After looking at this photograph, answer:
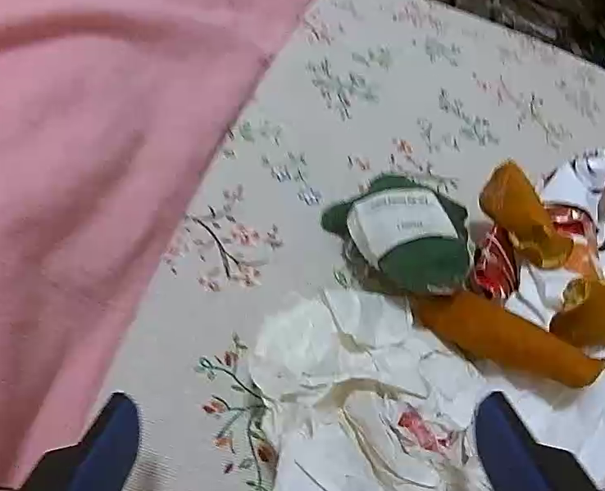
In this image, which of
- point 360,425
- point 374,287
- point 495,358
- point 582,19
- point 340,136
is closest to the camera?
point 360,425

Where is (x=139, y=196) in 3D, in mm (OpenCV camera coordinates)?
(-67, -21, 201)

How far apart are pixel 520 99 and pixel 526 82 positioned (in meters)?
0.03

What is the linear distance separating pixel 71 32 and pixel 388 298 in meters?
0.18

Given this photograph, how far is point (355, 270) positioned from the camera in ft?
0.67

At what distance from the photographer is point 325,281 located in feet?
0.65

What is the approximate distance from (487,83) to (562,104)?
0.224 ft

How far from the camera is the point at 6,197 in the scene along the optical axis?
14.3 cm

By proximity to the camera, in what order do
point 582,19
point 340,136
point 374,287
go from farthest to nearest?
point 582,19
point 340,136
point 374,287

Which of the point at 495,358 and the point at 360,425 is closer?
the point at 360,425

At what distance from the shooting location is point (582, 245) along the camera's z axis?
204mm

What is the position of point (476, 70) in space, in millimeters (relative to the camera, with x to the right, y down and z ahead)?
(127, -129, 339)

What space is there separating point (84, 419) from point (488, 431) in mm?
123

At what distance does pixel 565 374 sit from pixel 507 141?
17.4 centimetres

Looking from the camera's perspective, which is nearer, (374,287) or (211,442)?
(211,442)

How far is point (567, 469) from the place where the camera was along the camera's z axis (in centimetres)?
7.7

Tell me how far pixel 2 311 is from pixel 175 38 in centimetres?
17.3

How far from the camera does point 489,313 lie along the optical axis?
176mm

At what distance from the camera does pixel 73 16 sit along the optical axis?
19.8 centimetres

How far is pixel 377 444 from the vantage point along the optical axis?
121 millimetres

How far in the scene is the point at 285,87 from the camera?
27.7 cm

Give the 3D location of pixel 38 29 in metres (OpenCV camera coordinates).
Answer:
(-0.116, -0.096, 0.186)

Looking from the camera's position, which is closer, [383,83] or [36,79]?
[36,79]
